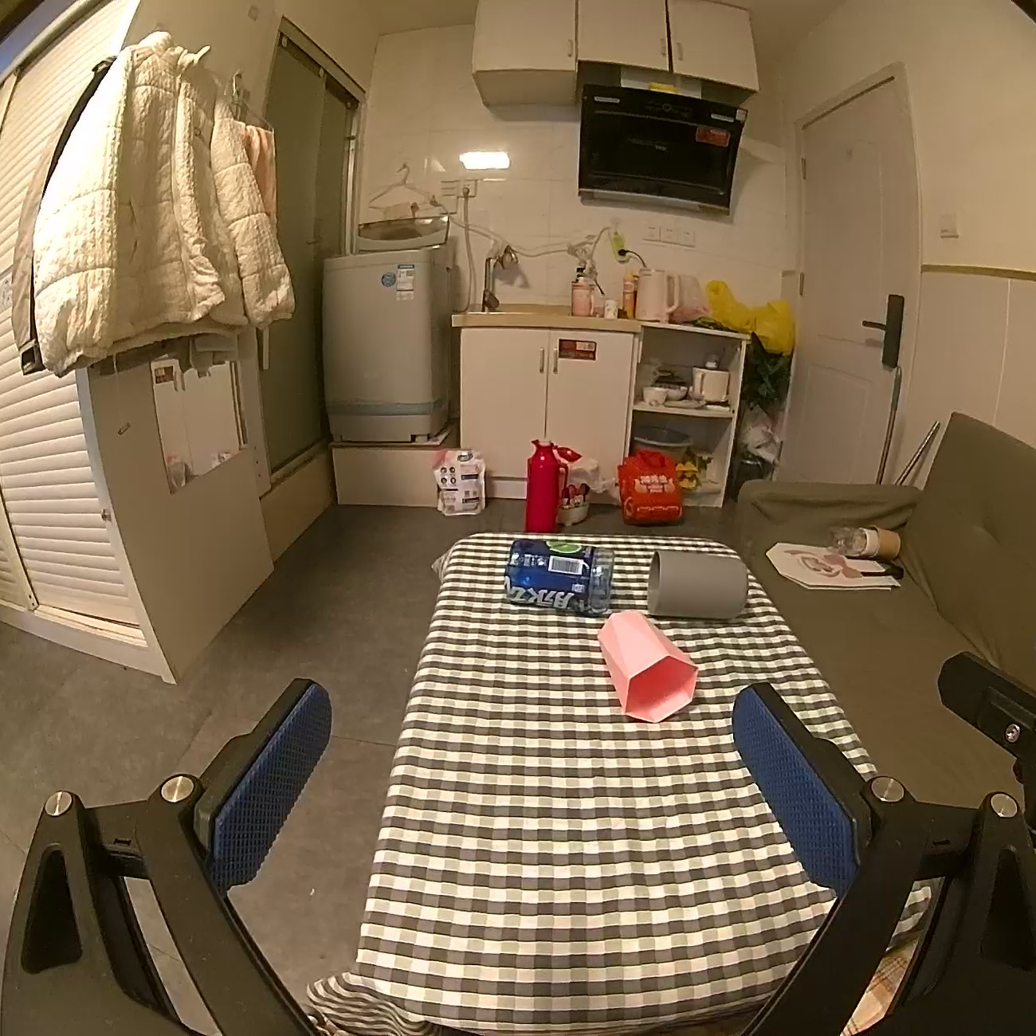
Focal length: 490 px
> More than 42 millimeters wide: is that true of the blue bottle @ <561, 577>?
Yes.
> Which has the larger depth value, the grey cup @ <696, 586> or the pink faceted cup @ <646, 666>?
The grey cup, I'd say.
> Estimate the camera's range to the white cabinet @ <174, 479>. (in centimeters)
The depth is 99.7 centimeters.
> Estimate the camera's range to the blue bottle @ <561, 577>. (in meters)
Estimated at 0.501 meters.
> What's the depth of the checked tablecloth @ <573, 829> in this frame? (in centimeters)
Depth: 29.5 centimeters.
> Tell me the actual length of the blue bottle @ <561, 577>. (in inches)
I'd guess 4.4 inches.
